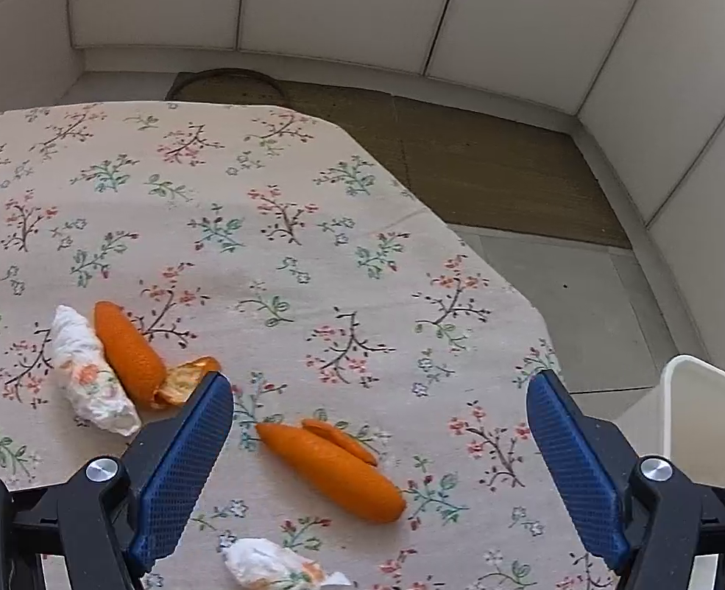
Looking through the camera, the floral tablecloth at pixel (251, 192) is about 0.328 meters away.
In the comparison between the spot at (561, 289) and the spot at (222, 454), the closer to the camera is the spot at (222, 454).
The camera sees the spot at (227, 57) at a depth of 0.834 meters.
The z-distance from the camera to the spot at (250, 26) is 0.766 meters.
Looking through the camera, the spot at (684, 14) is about 0.558 meters away.
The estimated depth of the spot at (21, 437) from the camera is 0.194 meters.
